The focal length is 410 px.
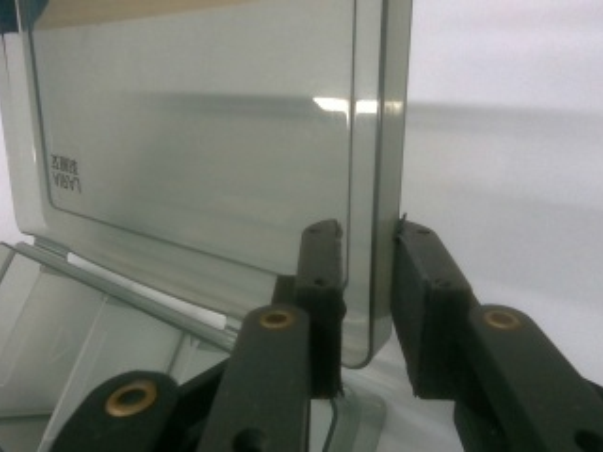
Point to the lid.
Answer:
(211, 142)

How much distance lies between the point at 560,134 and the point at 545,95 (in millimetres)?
16

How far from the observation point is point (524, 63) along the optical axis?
5.50 inches

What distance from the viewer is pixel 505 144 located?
5.29 inches

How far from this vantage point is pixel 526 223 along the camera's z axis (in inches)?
4.86

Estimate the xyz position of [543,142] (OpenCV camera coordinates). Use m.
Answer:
(0.079, -0.027, 0.128)

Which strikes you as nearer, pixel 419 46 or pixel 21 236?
pixel 419 46

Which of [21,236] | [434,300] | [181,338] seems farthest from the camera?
[21,236]

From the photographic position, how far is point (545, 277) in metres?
0.116

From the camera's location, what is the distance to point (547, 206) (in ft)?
0.399

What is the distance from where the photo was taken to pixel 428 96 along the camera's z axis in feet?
0.511

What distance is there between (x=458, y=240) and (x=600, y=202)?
42 millimetres

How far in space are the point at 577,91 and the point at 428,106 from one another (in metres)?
0.049

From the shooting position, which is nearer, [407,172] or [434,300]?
[434,300]

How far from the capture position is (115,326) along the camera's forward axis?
0.152 meters

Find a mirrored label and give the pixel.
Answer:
(66, 174)

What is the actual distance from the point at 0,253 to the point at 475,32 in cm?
23.4

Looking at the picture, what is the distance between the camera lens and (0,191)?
1.044ft

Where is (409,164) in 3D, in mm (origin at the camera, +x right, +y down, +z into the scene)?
(40, -23, 150)
